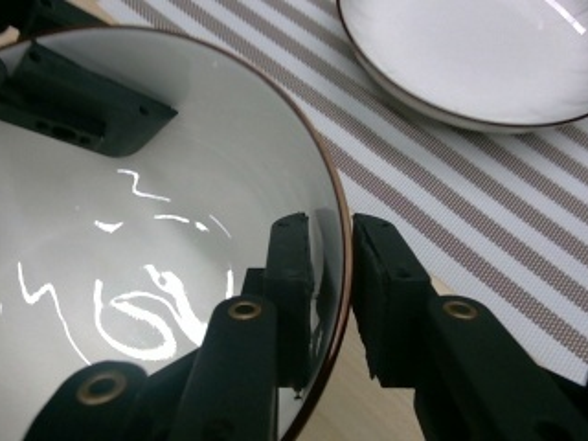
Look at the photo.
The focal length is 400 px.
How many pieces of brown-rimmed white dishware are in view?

Two pieces of brown-rimmed white dishware are in view.

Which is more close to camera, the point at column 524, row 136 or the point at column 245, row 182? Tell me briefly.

Closer: the point at column 245, row 182

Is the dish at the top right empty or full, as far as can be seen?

The visible part of it is empty.

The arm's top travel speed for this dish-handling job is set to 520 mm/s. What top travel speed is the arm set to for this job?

520 mm/s

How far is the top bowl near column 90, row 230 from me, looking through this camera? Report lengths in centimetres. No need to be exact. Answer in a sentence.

It's 14 cm away.

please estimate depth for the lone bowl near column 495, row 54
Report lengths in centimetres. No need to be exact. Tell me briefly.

Close to 26 cm.

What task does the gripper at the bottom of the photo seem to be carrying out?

It seems to be grasping a white bowl by its rim, perhaps to pick it up or set it down.

